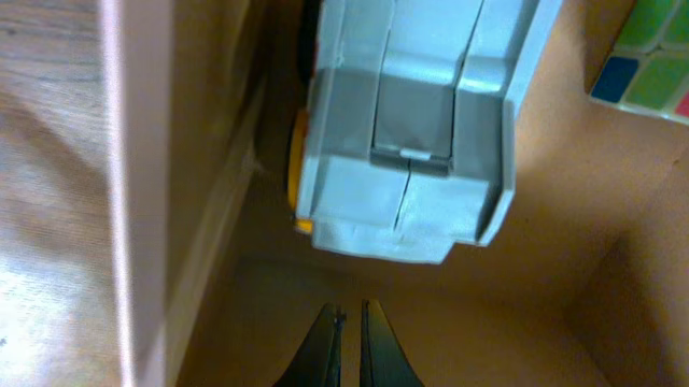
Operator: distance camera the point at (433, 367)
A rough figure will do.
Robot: Roughly 15 cm.
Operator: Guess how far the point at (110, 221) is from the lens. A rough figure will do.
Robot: Roughly 17 cm.
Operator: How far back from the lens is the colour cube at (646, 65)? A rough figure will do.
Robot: Roughly 12 cm.
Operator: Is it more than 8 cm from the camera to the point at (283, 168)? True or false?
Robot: True.
